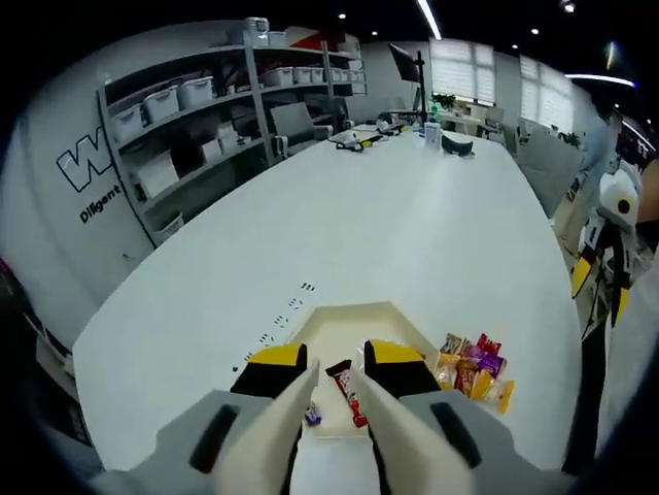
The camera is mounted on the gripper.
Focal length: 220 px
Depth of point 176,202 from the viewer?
179.4 cm

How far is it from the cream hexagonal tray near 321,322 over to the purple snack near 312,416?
14.8 cm

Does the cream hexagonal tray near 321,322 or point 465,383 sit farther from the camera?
The cream hexagonal tray near 321,322

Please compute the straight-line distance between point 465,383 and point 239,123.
274.8 cm

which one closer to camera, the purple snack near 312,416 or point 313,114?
The purple snack near 312,416

